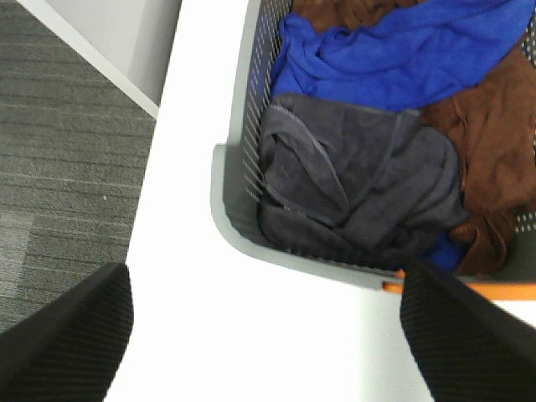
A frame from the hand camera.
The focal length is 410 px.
To be in line with the bright blue cloth at (394, 59), the fingertips should slide 14.0 cm to the right.
The fingertips would come level with the brown cloth at (494, 142) after a forward move of 25.8 cm.
From the look of it, the grey basket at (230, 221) is 27.9 cm from the camera.
The off-center distance of the grey basket from the gripper centerline is 2.2 cm to the left.
Going by the hand-eye camera, the hand must shift toward the bright blue cloth at (394, 59) up.
